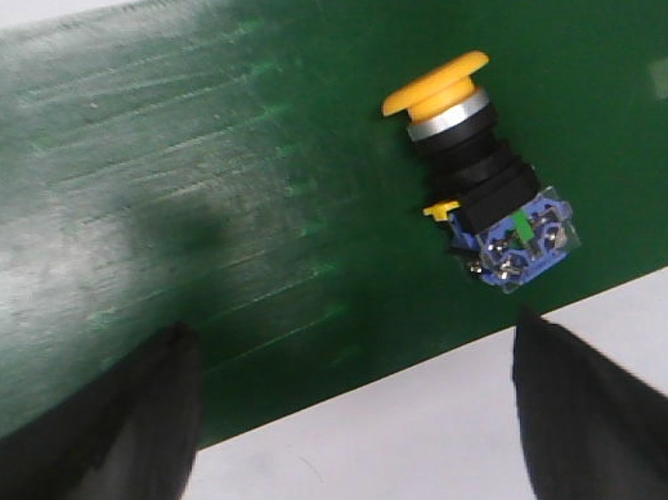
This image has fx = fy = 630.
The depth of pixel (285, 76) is 19.6 cm.
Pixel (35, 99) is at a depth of 18.2 cm.
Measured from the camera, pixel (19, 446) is 7.5 cm away.
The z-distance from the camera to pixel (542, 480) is 10.8 cm.
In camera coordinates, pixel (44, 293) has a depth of 18.7 cm.
